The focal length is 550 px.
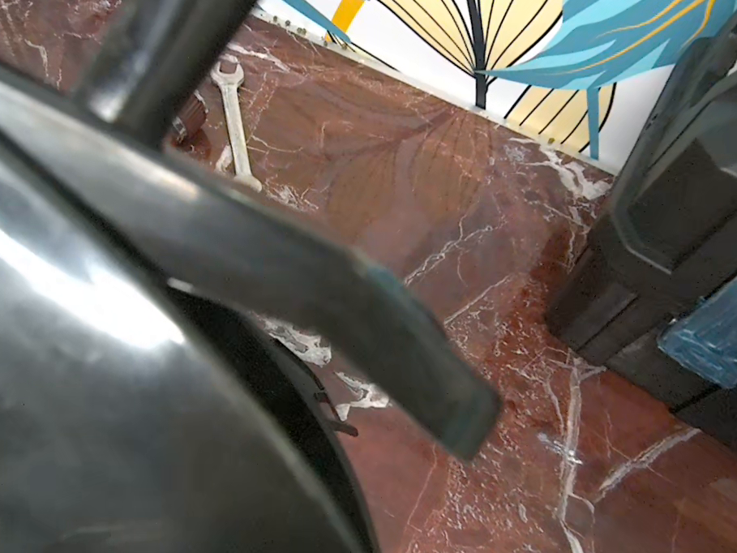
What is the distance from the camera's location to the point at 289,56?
52.4cm

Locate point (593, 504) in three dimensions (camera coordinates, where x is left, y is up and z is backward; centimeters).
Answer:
(-13.9, -13.5, -35.4)

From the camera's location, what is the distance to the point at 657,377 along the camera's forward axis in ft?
1.23

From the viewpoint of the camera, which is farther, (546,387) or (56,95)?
(546,387)

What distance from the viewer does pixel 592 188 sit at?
0.49 metres

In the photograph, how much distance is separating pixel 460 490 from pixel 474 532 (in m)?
0.02

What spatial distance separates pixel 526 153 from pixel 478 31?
108 millimetres

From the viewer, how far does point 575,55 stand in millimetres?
491

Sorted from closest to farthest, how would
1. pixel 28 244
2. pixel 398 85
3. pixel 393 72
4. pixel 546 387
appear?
pixel 28 244 → pixel 546 387 → pixel 398 85 → pixel 393 72

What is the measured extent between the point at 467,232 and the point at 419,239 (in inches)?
1.59

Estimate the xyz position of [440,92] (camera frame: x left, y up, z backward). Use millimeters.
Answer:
(-65, 164, -557)

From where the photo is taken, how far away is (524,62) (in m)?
0.51

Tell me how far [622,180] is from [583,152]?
0.21 metres

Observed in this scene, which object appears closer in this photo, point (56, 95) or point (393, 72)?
point (56, 95)

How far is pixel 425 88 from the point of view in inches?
21.93

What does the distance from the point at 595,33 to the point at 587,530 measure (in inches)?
13.82

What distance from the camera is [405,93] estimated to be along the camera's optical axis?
1.710 ft

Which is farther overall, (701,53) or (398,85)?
(398,85)

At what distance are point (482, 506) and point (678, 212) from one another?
18.6cm

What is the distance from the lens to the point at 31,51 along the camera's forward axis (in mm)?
474

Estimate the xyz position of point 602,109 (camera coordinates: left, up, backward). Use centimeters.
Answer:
(-19.6, 13.2, -51.1)

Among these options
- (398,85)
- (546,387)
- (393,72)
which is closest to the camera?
(546,387)

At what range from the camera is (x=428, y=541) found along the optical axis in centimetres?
32.3
